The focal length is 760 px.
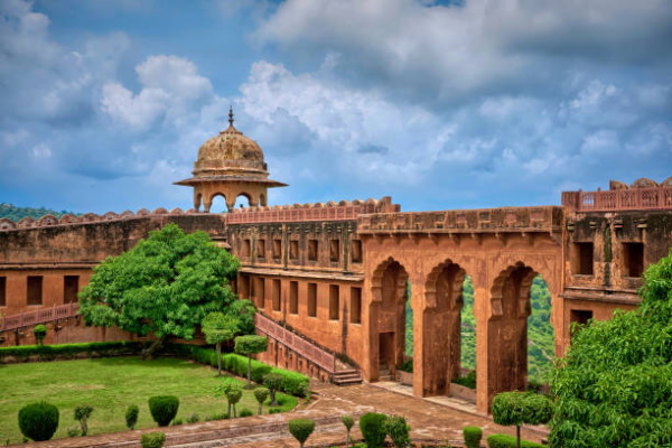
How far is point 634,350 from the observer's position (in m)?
15.4

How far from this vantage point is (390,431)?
2022cm

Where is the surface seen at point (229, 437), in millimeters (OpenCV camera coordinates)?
(-3034, 6051, 21516)

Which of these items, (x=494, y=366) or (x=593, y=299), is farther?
(x=494, y=366)

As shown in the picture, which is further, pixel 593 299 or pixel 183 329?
pixel 183 329

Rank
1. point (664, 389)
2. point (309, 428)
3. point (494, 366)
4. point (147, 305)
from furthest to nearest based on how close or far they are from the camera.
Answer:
point (147, 305)
point (494, 366)
point (309, 428)
point (664, 389)

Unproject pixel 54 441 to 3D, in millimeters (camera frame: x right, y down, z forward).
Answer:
(-7635, 5905, 20562)

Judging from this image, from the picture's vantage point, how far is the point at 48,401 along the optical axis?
27.1 meters

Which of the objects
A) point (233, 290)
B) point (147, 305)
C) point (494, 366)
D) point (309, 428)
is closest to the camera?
point (309, 428)

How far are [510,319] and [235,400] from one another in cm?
960

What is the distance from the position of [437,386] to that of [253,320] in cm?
1073

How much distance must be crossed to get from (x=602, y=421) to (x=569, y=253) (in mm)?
8155

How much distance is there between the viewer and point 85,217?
40.4 meters

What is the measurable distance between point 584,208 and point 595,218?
55 centimetres

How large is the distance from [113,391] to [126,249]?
12265mm

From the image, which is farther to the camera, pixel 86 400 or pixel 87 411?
pixel 86 400

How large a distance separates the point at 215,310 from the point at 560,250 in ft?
59.0

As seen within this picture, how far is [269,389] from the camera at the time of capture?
88.3ft

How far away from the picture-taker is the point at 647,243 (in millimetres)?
20266

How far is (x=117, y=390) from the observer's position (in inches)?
1158

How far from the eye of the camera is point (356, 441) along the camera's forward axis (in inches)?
850

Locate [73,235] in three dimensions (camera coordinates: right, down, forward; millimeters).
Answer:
(-13654, 611, 39438)

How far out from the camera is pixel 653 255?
20.1 m
